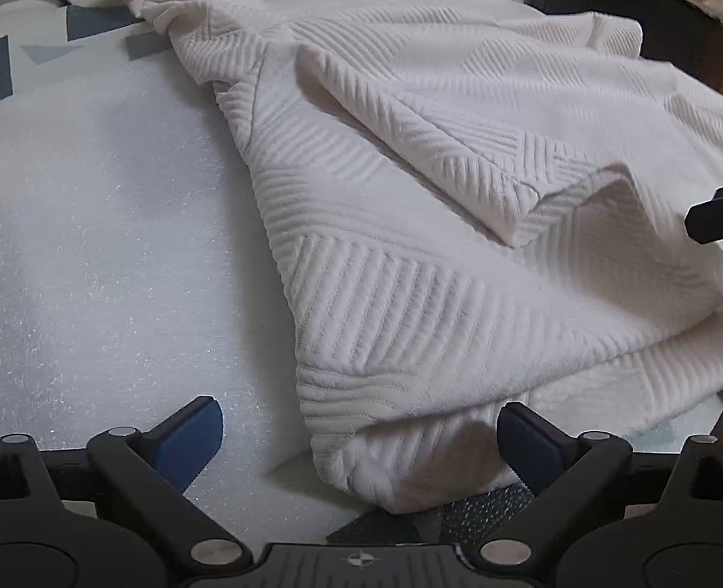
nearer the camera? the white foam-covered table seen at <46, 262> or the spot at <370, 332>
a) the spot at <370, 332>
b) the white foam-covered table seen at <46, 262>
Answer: a
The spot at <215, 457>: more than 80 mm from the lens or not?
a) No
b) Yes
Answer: b
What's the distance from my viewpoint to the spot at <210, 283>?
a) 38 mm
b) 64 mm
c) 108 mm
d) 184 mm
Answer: d
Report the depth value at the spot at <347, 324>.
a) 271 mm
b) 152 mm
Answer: b
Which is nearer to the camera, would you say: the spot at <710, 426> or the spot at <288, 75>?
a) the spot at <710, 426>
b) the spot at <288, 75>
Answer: a
